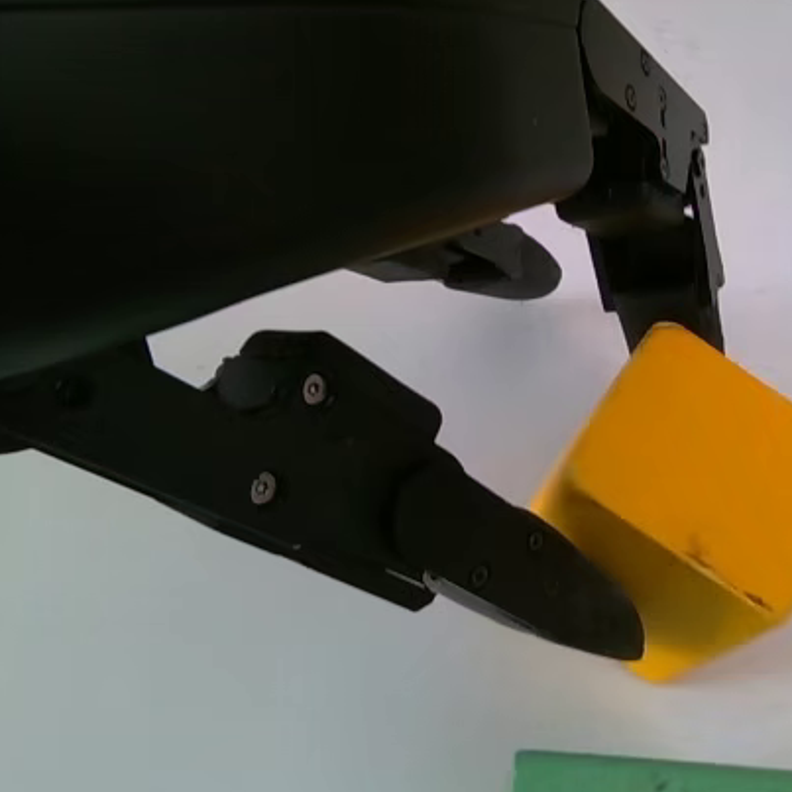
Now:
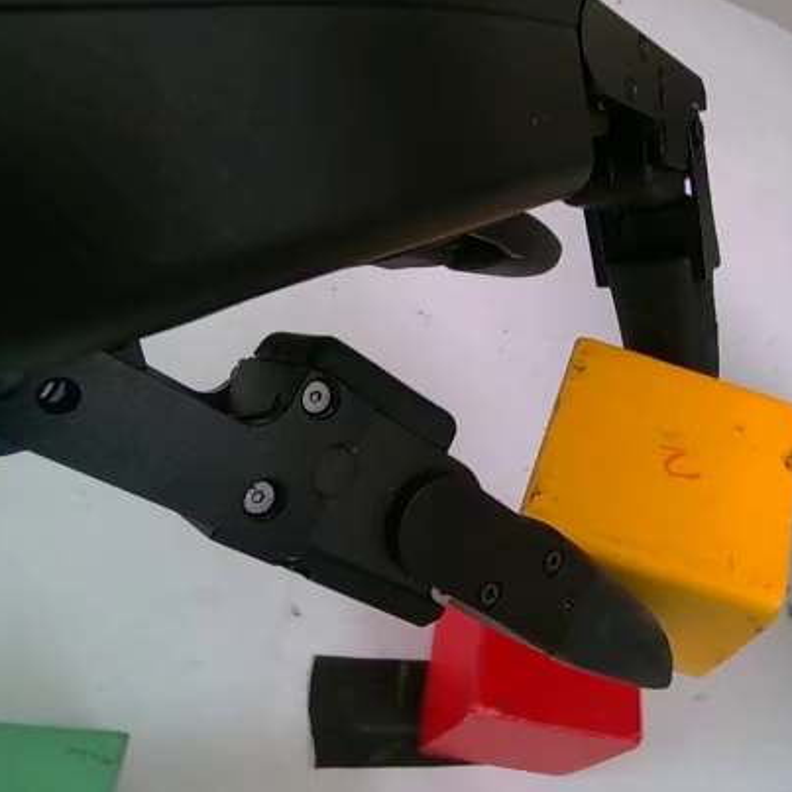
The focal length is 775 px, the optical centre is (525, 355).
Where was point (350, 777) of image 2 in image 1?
out of view
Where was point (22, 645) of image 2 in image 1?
[601, 697]
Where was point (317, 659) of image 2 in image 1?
out of view
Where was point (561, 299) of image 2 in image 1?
out of view
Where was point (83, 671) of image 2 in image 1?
[669, 723]
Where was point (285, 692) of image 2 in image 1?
out of view
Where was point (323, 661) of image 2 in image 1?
out of view
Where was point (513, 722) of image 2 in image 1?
out of view
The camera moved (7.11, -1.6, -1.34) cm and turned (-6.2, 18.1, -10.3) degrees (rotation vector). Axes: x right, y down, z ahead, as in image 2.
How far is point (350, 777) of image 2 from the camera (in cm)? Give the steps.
In image 1: out of view, so can't triangulate
Estimated depth: about 19.7 cm
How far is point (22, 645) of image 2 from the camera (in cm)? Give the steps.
In image 1: (601, 697)
Lens distortion: small
Without the rotation = (601, 697) rotated by (6.2, -18.1, 10.3) degrees = (301, 596)
Parallax in x = 301 - 22 = 279 px
Pixels from centre = 301 - 525 = -224 px
Depth = (focal length * move right - pixels from centre * move ahead) / parallax = (775 * 7.11 - (-224) * (-1.34)) / 279 = (5510.25 - 300.16) / 279 = 5210.09 / 279 = 18.7 cm
